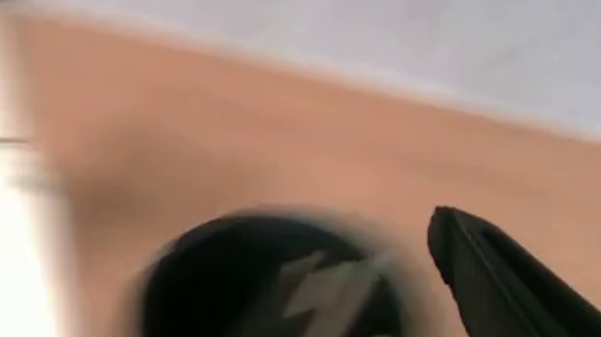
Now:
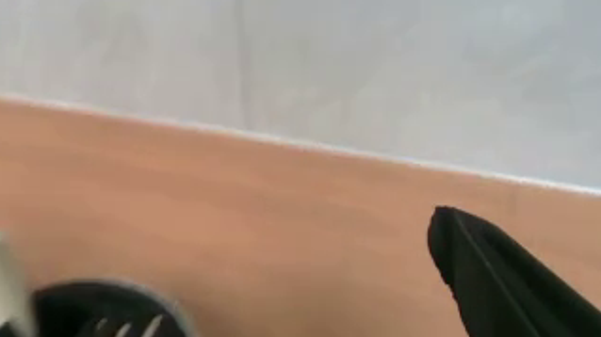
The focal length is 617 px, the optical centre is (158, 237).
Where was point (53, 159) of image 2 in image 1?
[190, 101]
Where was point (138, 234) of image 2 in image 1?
[280, 185]
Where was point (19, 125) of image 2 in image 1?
[155, 64]
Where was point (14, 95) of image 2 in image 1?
[152, 32]
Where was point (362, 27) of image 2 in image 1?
out of view
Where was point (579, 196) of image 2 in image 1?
out of view
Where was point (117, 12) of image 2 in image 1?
out of view
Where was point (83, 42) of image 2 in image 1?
out of view
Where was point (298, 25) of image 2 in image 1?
out of view
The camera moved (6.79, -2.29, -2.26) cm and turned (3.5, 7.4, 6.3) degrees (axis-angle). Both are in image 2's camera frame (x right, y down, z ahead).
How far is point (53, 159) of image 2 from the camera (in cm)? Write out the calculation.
In image 1: (190, 101)
Lens distortion: small
Without the rotation = (190, 101) rotated by (-3.5, -7.4, -6.3) degrees = (97, 141)
Shift in x = 97 - 53 = 44 px
Pixels from centre = 97 - 158 = -61 px
Depth = (focal length * move right - pixels from centre * move ahead) / shift = (617 * 6.79 - (-61) * (-2.26)) / 44 = (4189.43 - 137.86) / 44 = 4051.57 / 44 = 92.1 cm
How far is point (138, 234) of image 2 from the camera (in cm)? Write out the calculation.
In image 1: (280, 185)
Lens distortion: small
Without the rotation = (280, 185) rotated by (-3.5, -7.4, -6.3) degrees = (194, 215)
Shift in x = 194 - 138 = 56 px
Pixels from centre = 194 - 158 = 36 px
Depth = (focal length * move right - pixels from centre * move ahead) / shift = (617 * 6.79 - 36 * (-2.26)) / 56 = (4189.43 - (-81.36)) / 56 = 4270.79 / 56 = 76.3 cm
